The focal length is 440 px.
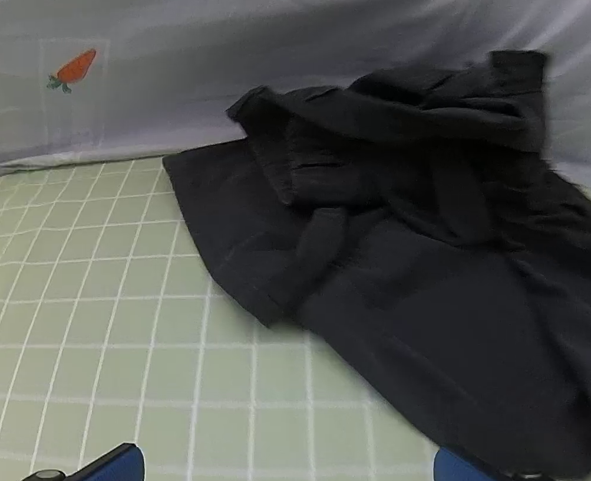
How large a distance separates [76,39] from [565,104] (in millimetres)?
530

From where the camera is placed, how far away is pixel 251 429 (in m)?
0.217

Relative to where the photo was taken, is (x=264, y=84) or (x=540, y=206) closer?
(x=540, y=206)

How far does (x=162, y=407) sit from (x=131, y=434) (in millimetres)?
24

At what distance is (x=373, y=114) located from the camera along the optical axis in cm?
32.5

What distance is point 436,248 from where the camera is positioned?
32.2cm

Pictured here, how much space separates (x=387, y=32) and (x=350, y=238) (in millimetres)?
233

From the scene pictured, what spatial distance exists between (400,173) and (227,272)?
0.534 ft

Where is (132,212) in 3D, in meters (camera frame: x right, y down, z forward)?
(-0.137, -0.028, 0.353)

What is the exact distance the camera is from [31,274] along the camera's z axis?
301 millimetres

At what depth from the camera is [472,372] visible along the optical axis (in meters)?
0.249

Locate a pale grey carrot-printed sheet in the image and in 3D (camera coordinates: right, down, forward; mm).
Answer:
[113,32], at (-174, -215, 370)

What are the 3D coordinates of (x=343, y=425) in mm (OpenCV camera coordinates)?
(27, 100, 221)

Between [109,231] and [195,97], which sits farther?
[195,97]

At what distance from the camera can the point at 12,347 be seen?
0.821 ft

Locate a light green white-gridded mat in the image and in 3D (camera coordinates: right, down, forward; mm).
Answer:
(54, 327), at (-167, 53, 263)

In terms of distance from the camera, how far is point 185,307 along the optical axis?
278 mm

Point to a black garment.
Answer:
(437,268)

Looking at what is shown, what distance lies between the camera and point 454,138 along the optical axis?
32.5 cm

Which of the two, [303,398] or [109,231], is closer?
[303,398]
